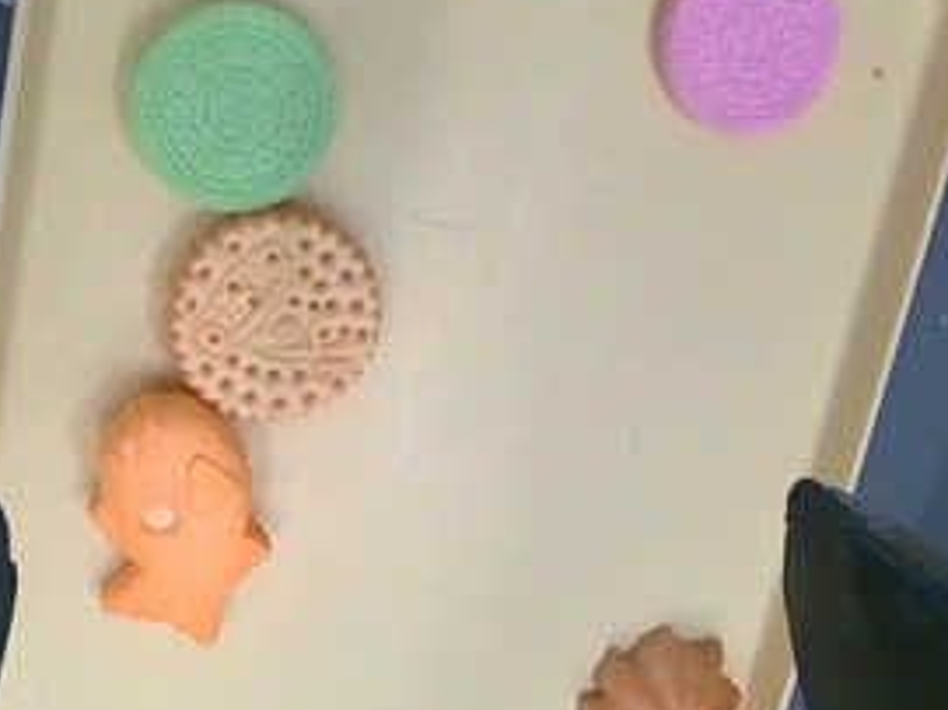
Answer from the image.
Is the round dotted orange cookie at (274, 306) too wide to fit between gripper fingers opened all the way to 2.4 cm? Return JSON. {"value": true}
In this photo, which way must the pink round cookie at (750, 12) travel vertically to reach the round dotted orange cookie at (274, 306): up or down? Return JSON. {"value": "down"}
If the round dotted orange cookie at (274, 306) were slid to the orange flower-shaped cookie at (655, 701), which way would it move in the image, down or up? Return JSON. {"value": "down"}
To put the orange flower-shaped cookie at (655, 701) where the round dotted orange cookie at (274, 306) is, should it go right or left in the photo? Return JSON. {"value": "left"}
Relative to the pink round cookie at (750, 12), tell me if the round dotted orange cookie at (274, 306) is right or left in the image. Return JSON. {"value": "left"}
